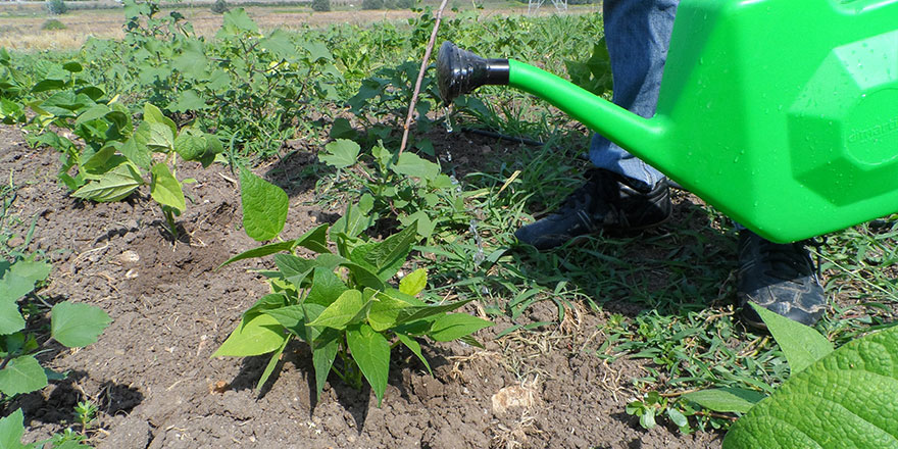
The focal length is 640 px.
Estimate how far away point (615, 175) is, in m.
1.080
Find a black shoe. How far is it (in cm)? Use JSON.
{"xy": [600, 211], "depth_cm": 107.1}
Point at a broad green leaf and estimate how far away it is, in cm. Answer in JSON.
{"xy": [795, 340], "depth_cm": 45.0}
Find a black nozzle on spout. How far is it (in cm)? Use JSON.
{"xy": [466, 71], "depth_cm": 77.0}
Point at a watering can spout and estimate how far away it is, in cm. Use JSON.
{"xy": [555, 92], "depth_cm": 80.3}
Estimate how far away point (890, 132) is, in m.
0.735
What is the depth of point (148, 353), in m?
0.846
